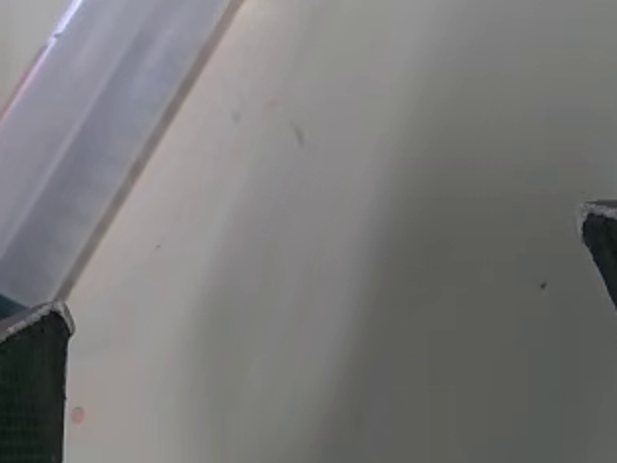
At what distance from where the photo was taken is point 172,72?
194mm

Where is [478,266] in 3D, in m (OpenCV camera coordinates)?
(0.033, 0.007, 0.155)

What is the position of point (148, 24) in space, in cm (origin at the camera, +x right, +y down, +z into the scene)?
(-3.9, -5.1, 19.2)

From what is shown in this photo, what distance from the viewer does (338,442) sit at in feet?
0.481

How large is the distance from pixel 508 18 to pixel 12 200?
0.388 ft

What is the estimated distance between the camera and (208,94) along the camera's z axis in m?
0.186

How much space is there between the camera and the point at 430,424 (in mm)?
144

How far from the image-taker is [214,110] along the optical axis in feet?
0.598

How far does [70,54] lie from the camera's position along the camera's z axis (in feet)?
0.615

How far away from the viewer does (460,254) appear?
6.19 inches

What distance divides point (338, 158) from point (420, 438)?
6.2cm

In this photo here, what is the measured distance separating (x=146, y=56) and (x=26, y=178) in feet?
0.136

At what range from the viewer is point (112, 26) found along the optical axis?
191 mm

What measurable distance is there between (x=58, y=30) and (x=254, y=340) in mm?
94

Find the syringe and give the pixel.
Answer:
(96, 112)
